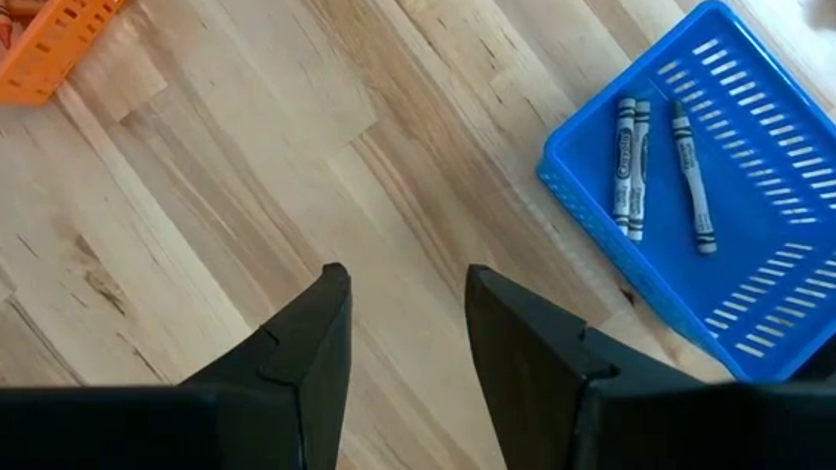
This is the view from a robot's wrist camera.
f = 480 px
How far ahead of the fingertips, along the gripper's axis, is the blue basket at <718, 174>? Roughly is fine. 0.17 m
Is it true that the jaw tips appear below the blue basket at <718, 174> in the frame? yes
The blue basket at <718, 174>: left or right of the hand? right
